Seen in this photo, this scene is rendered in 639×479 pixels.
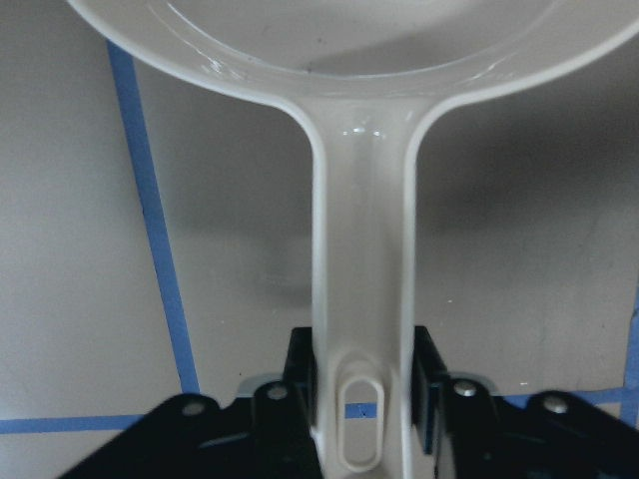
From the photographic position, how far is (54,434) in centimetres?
26.8

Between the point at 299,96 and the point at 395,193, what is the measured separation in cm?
4.6

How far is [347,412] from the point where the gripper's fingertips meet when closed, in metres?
0.097

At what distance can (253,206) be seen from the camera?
0.220 meters

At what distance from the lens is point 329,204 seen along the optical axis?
0.154 m

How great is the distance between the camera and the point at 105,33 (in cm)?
14.3

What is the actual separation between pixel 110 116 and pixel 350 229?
0.127 metres

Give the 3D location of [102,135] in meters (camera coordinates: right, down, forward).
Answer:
(-0.102, -0.047, 0.210)

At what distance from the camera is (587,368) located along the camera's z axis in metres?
0.245

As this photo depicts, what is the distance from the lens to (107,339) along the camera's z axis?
246 mm

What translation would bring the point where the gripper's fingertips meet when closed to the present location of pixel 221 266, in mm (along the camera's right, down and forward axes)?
(-64, -24, 71)

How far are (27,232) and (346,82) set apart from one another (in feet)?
0.555

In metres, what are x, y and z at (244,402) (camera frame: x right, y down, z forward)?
(-0.019, 0.038, 0.107)

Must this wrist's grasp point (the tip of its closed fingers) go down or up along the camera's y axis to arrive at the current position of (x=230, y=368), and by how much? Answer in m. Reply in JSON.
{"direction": "down", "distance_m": 0.031}

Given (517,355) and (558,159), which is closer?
(558,159)

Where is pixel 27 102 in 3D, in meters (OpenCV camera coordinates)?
(-0.133, -0.060, 0.206)

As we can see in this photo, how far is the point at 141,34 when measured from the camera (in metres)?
0.155

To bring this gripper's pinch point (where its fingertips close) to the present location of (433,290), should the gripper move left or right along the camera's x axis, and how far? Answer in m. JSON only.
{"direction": "right", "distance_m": 0.041}

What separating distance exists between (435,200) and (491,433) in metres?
0.142

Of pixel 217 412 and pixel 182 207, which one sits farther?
pixel 182 207

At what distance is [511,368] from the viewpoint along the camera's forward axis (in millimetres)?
246

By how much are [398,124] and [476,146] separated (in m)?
0.072

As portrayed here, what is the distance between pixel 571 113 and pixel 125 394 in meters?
0.265

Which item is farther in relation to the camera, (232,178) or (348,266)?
(232,178)

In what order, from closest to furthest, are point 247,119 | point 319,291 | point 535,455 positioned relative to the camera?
point 535,455 → point 319,291 → point 247,119

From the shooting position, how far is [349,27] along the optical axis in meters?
0.186

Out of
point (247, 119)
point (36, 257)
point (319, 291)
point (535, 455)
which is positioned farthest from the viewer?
point (36, 257)
